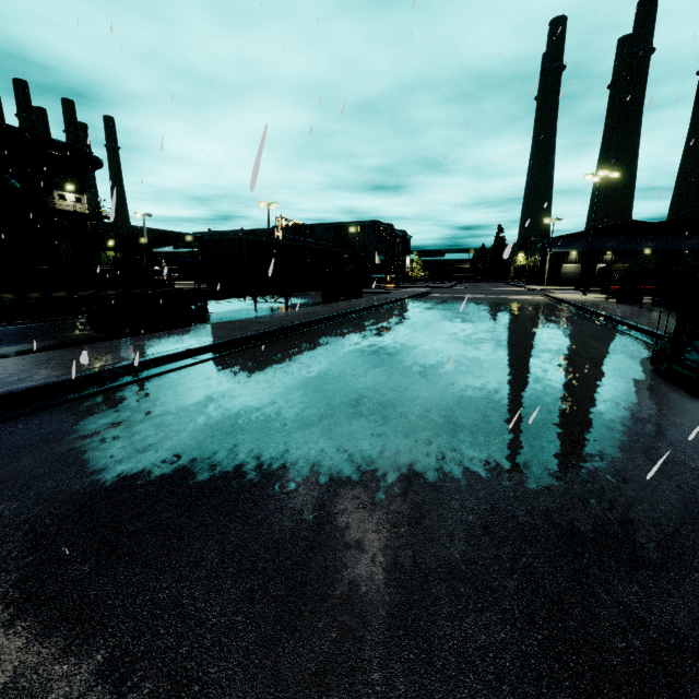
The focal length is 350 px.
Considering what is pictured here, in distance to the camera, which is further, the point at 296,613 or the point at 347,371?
the point at 347,371

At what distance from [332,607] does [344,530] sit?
670 millimetres

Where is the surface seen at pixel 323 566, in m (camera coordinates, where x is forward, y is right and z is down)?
(2.45, -0.18, 1.52)

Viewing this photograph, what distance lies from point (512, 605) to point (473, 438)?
2.33m

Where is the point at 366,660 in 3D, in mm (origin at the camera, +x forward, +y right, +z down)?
(1854, 90, 1648)

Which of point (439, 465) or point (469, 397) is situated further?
point (469, 397)

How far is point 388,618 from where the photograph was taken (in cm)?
208

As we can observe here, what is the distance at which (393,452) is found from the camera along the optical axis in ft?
13.2

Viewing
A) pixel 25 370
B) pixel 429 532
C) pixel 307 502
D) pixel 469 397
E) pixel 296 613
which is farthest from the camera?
pixel 25 370

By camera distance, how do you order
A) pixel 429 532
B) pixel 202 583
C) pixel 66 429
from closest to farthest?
pixel 202 583 → pixel 429 532 → pixel 66 429

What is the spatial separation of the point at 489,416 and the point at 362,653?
379cm

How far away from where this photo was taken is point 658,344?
735 centimetres

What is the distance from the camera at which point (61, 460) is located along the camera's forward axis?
3828mm

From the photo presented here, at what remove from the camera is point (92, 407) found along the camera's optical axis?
533 cm

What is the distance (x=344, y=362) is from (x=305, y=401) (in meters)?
2.68

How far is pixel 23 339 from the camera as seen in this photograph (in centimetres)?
1156

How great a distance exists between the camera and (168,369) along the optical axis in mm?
7227

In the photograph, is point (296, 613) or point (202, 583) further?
point (202, 583)

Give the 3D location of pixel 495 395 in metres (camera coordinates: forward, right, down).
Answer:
(5.93, 2.48, 0.79)

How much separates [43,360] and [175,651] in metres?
7.54

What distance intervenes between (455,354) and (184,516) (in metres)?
7.49

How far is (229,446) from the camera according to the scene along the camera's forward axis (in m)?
4.16

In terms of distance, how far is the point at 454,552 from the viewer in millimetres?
2580
